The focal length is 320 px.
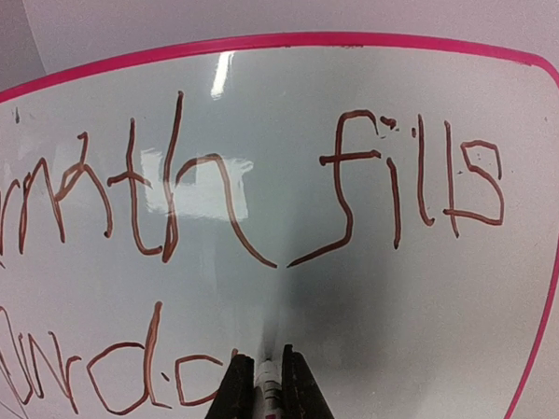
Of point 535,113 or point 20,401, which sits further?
point 20,401

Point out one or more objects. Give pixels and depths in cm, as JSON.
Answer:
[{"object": "marker", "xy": [268, 385], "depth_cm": 8.1}]

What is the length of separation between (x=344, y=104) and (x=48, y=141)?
0.131m

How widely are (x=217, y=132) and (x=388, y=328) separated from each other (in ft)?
0.363

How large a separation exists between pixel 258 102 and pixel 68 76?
0.088 metres

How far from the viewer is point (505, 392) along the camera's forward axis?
13.8cm

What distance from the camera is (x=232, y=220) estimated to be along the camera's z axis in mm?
126

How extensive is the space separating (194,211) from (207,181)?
13mm

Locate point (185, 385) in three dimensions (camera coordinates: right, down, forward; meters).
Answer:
(-0.047, 0.091, 0.143)

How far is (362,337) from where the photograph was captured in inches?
5.25

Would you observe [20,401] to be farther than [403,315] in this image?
Yes

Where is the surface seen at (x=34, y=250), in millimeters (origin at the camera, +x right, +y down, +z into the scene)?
(-123, 21, 129)

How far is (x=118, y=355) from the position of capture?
14.0 centimetres

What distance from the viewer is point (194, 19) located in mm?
282

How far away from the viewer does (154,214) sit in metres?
0.126

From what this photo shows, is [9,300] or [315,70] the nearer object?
[315,70]

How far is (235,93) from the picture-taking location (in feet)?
0.384

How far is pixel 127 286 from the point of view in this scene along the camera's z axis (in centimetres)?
13.2
